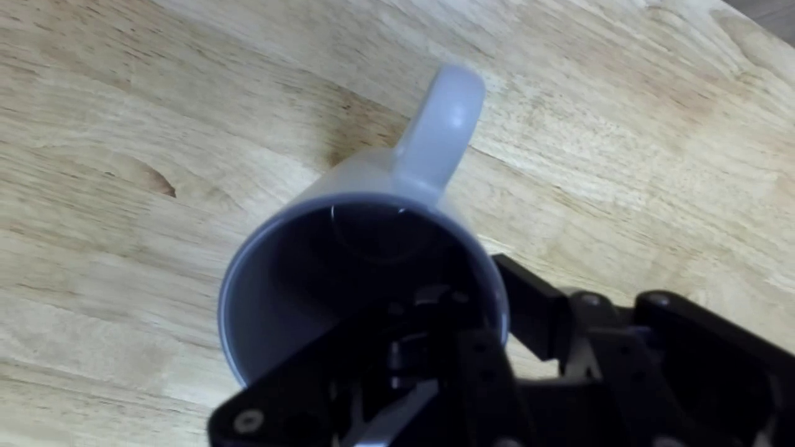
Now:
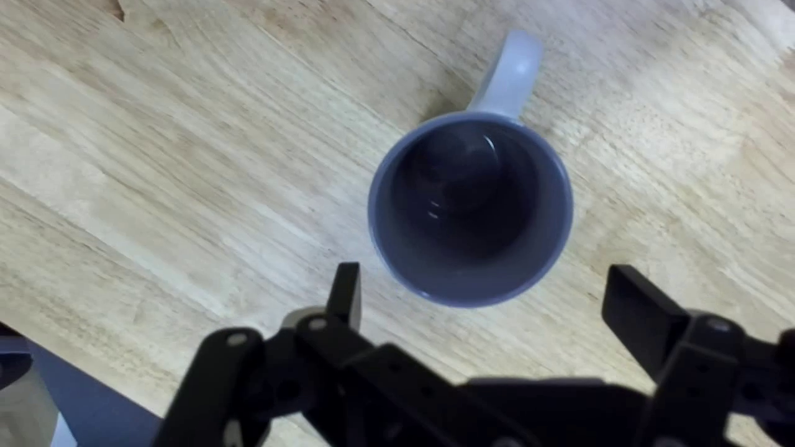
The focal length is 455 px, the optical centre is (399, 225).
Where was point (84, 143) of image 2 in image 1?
[153, 319]
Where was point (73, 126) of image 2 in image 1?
[138, 306]
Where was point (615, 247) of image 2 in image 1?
[678, 285]
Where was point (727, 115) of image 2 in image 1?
[764, 157]
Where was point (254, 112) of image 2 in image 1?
hidden
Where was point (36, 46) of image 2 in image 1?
[79, 241]
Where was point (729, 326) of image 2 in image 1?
on the gripper
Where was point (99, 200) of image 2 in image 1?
[180, 366]
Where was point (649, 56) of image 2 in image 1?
[695, 122]
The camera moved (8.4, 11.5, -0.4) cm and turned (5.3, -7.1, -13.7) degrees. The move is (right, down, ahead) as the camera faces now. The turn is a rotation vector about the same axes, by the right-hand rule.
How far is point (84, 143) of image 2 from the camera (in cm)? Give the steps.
Same point in image 1: (153, 319)
Lens distortion: small
Without the rotation = (153, 319) rotated by (-5.3, 7.1, 13.7) degrees = (199, 304)
Disparity in y = 304 - 143 = 161 px
Pixels from centre = 304 - 225 = 79 px
Depth = (focal length * move down - pixels from centre * move ahead) / disparity = (455 * 11.5 - 79 * (-0.4)) / 161 = (5232.5 - (-31.6)) / 161 = 5264.1 / 161 = 32.7 cm
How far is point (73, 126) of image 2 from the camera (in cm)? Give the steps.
Same point in image 1: (138, 306)
Lens distortion: small
Without the rotation = (138, 306) rotated by (-5.3, 7.1, 13.7) degrees = (189, 288)
Disparity in y = 288 - 126 = 162 px
Pixels from centre = 288 - 225 = 63 px
Depth = (focal length * move down - pixels from centre * move ahead) / disparity = (455 * 11.5 - 63 * (-0.4)) / 162 = (5232.5 - (-25.2)) / 162 = 5257.7 / 162 = 32.5 cm
